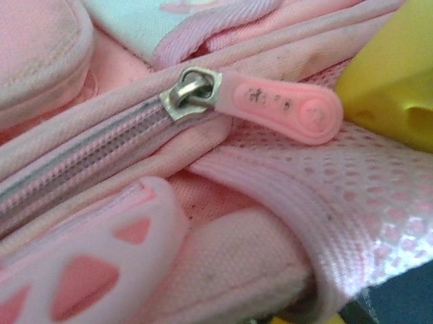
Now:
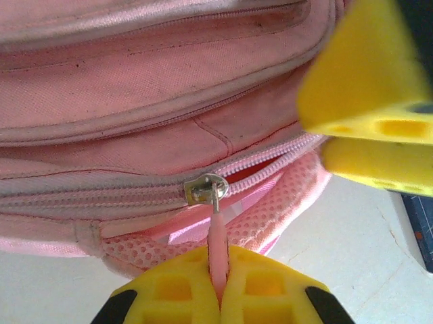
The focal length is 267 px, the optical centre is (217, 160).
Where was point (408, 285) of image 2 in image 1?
out of view
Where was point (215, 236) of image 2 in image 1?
moved
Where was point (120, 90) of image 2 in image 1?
out of view
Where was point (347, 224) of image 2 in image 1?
out of view
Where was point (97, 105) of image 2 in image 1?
out of view
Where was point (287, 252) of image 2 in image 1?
out of view
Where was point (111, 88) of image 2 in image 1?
out of view
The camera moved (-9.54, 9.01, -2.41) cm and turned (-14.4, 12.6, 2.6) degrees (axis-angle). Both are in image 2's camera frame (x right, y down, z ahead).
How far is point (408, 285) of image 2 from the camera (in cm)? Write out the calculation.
In image 1: out of view, so can't triangulate
Depth ~ 22.1 cm
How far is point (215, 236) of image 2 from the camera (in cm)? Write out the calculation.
In image 1: it moved, so can't triangulate
Depth ~ 7.9 cm
